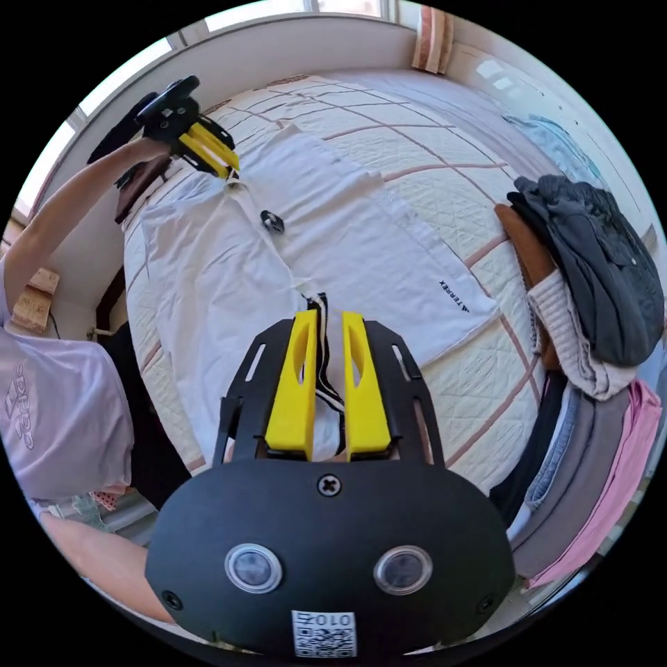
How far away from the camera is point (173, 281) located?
0.245m

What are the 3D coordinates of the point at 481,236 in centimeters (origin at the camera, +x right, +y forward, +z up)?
(24.3, 23.3, 16.6)

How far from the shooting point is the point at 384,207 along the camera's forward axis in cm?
24.6

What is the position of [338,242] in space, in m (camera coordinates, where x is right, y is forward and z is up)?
(0.009, 0.243, 0.129)

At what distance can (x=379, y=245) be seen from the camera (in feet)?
0.783

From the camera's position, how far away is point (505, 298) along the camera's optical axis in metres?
0.218

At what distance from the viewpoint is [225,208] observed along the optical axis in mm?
267

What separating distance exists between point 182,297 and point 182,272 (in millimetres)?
45

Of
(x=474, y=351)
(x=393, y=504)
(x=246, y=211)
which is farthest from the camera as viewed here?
(x=246, y=211)

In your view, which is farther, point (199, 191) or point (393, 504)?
point (199, 191)

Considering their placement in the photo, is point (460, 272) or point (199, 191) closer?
point (460, 272)

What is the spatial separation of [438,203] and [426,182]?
0.055 m

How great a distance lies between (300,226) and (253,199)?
0.376 ft

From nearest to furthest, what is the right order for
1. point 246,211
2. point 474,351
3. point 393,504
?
point 393,504, point 474,351, point 246,211

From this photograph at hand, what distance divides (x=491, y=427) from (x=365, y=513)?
0.274 meters

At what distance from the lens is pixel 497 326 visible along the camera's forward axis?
21.5 centimetres

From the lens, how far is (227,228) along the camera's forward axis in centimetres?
26.0

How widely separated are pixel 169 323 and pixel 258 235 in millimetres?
188

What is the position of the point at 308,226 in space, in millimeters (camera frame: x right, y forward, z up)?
(-32, 249, 161)

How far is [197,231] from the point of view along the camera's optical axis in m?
0.261

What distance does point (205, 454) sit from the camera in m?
0.205

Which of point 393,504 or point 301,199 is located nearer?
point 393,504

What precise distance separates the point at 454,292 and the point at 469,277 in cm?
4.0
